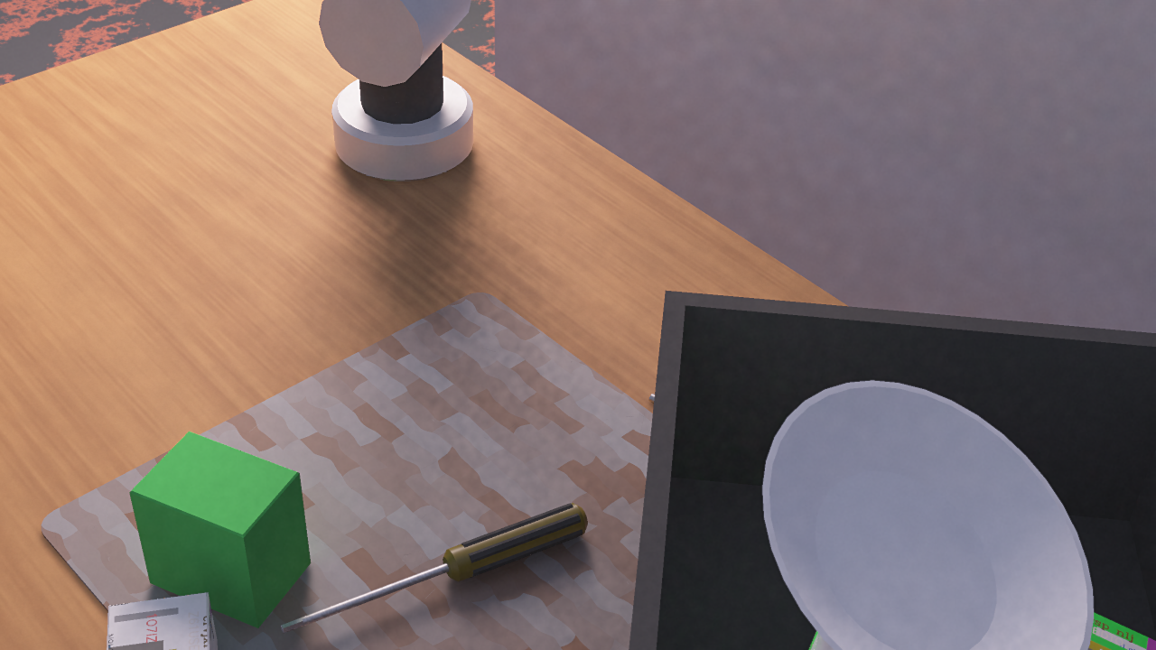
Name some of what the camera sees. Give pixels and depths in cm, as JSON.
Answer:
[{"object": "screwdriver", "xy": [480, 554], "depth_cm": 75.1}]

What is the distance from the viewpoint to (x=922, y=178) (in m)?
1.09

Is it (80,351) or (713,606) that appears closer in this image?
(713,606)

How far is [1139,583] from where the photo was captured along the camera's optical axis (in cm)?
76.6

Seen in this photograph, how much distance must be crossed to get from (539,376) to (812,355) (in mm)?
187

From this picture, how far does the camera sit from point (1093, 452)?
0.77 meters

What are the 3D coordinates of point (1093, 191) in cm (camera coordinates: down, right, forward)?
(-8.5, 32.8, 98.0)

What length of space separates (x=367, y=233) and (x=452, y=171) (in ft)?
0.29

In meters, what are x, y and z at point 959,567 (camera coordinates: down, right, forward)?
(0.102, 0.160, 0.645)

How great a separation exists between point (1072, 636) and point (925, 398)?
4.55 inches

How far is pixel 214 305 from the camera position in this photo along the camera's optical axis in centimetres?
92.1

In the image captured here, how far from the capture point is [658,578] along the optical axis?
607 mm

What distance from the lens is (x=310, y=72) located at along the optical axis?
1132mm

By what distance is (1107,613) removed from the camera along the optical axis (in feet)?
2.46

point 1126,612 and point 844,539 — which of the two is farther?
point 1126,612

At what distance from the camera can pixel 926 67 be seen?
104.4 cm

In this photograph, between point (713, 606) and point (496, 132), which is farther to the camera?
point (496, 132)

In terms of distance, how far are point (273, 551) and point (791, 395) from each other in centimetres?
26.4
